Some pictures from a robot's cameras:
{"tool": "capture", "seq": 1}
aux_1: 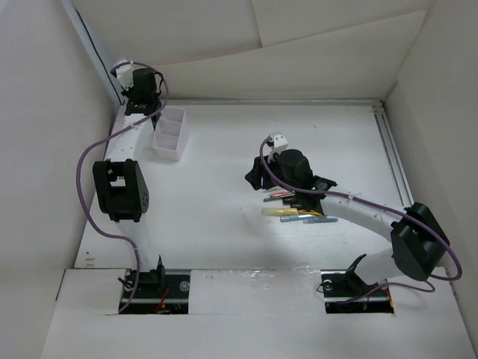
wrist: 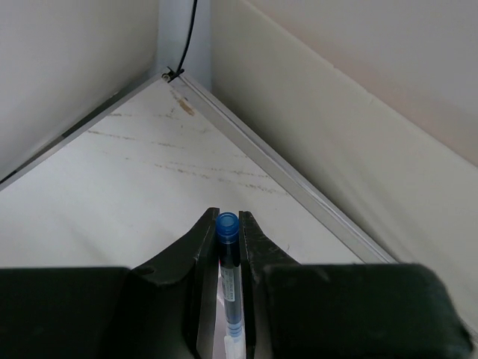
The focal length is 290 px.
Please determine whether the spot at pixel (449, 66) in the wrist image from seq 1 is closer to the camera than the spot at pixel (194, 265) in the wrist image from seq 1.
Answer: No.
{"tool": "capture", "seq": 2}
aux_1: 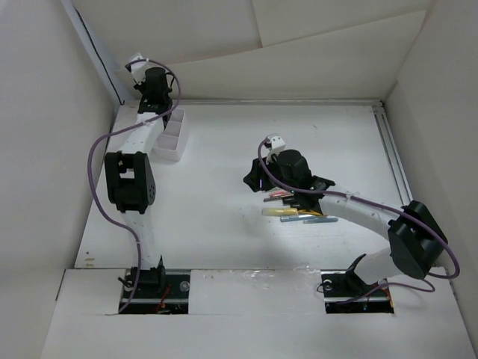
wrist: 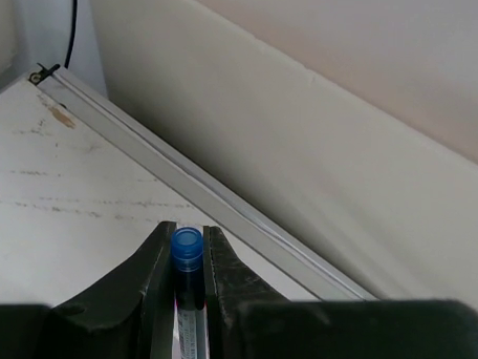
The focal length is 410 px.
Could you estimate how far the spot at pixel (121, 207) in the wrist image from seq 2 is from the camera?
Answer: 372 mm.
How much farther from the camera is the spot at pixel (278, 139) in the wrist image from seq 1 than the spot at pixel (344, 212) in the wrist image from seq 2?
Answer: 86 mm.
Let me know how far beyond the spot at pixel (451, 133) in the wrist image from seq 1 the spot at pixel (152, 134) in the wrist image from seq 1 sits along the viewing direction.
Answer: 120 mm.
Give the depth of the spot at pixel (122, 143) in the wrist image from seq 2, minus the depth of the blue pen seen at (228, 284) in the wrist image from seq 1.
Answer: 260 mm.
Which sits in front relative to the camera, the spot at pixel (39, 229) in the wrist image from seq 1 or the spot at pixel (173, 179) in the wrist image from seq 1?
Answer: The spot at pixel (39, 229) in the wrist image from seq 1.
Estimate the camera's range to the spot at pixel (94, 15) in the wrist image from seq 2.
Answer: 409 mm.
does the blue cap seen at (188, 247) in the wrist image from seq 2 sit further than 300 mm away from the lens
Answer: No.
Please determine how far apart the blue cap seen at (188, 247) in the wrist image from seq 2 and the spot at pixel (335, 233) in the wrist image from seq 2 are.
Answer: 297 mm.
